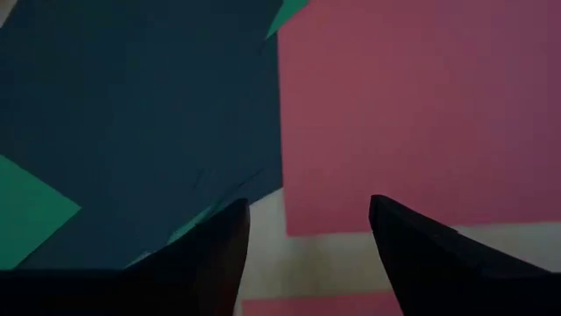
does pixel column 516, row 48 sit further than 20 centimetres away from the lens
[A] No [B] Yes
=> A
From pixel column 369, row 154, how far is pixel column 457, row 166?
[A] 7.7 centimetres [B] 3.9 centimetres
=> B
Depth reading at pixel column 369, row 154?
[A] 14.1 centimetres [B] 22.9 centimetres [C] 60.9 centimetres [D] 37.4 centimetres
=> A
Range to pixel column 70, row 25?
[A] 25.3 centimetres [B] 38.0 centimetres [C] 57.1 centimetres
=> A
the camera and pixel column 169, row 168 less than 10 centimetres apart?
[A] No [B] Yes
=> A
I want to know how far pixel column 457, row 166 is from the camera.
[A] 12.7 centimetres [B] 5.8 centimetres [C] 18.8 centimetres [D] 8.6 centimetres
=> A
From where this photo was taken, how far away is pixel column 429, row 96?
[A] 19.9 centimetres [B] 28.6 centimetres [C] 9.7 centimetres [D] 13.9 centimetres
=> D
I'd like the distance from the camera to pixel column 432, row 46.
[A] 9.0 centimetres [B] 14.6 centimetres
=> B
